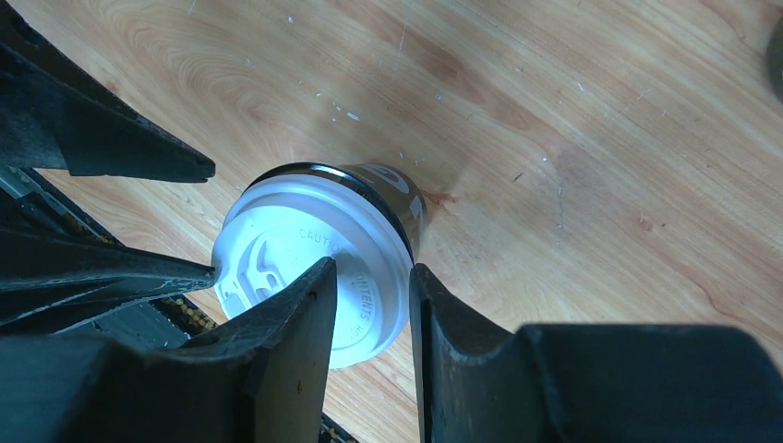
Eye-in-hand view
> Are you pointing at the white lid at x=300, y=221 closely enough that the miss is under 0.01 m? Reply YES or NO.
NO
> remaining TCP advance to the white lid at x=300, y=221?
0.012 m
